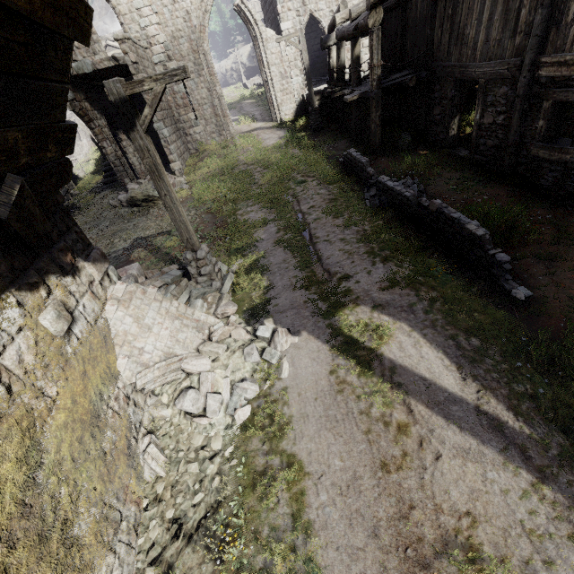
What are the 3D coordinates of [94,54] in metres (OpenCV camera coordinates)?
(-11.55, -13.98, 17.23)

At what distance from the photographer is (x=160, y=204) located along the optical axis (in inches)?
566

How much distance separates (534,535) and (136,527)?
4.75 metres

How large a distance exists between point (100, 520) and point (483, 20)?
13.7 meters

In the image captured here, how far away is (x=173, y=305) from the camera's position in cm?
593

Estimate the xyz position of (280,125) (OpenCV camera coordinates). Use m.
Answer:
(-0.47, -11.26, 19.97)

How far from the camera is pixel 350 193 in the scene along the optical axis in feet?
32.8

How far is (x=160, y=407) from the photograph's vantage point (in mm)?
5277

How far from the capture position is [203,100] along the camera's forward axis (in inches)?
774

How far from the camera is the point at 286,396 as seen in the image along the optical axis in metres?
4.72

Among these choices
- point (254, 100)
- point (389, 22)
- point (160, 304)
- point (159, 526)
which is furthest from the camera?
point (254, 100)

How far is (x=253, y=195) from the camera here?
1203 cm

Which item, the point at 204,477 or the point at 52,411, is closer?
the point at 52,411

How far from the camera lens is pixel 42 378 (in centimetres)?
332

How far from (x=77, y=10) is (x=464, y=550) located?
758 centimetres

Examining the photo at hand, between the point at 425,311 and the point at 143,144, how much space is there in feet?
21.1

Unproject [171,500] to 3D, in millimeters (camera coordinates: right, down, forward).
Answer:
(-1671, 3101, 4160)

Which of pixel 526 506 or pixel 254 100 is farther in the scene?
pixel 254 100

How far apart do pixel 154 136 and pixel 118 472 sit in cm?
2175

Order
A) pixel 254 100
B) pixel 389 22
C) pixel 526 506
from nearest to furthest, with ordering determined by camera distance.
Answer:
1. pixel 526 506
2. pixel 389 22
3. pixel 254 100

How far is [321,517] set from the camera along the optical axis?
345 centimetres

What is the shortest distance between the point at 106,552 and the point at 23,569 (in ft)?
3.52

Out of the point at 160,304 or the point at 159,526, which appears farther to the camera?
the point at 160,304
